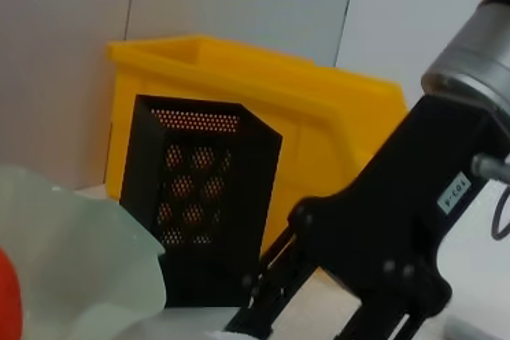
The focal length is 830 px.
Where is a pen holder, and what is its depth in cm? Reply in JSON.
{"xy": [200, 156], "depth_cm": 46.3}
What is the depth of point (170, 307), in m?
0.492
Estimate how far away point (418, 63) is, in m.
0.951
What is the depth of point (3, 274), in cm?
39.2
